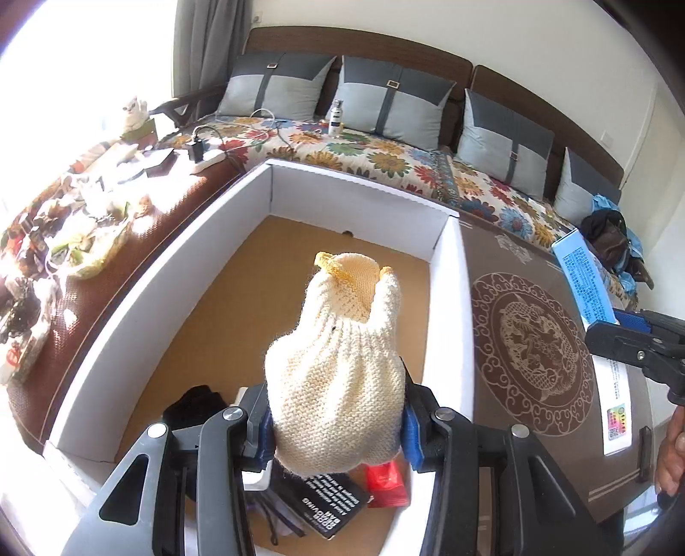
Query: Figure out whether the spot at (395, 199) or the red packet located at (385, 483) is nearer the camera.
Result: red packet located at (385, 483)
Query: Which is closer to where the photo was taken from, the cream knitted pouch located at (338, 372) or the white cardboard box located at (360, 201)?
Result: cream knitted pouch
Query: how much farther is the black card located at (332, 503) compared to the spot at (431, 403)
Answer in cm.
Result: 8.3
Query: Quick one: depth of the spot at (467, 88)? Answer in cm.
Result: 89.4
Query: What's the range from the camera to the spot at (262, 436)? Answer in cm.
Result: 7.3
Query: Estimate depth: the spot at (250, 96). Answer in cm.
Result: 102.1
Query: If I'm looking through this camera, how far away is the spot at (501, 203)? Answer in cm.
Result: 86.2
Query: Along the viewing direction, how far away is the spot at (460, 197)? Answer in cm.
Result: 80.8
